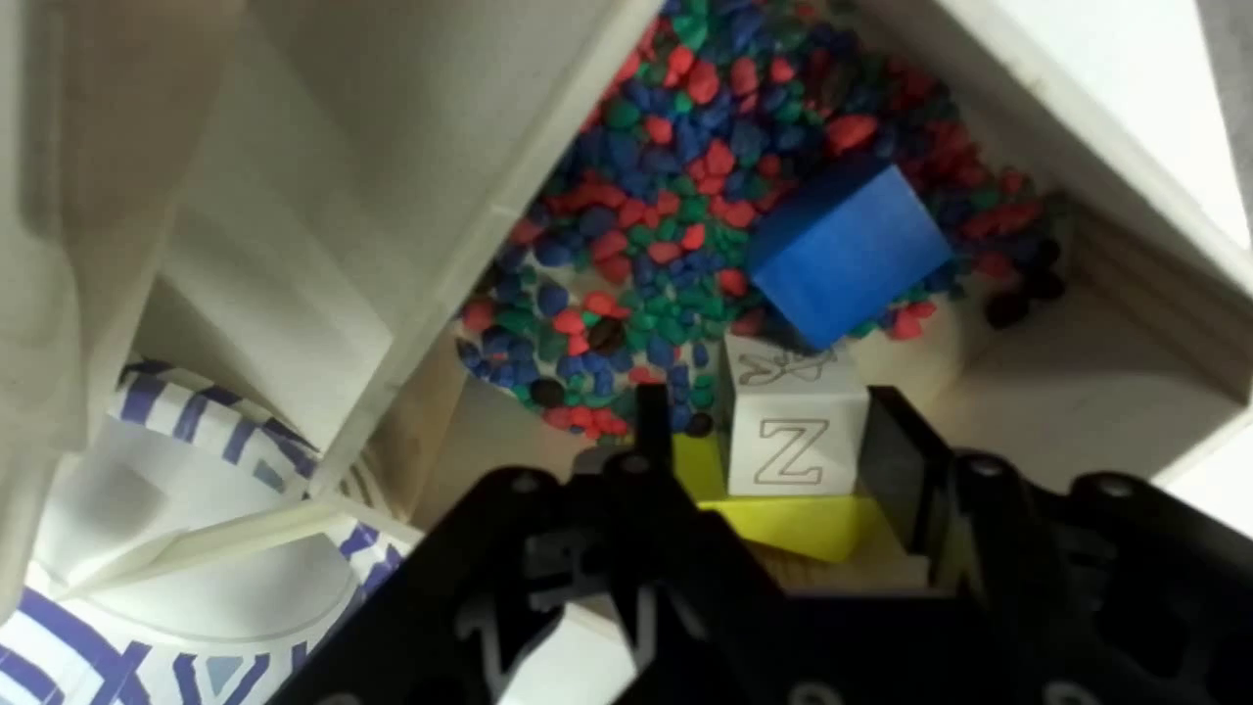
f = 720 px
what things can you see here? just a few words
blocks, colored pebbles, a wooden box, a striped plate, a black gripper

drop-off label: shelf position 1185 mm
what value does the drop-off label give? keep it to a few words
1185 mm

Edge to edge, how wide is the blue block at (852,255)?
About 1.4 inches

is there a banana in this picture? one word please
no

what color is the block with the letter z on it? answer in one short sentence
the block with the z is white.

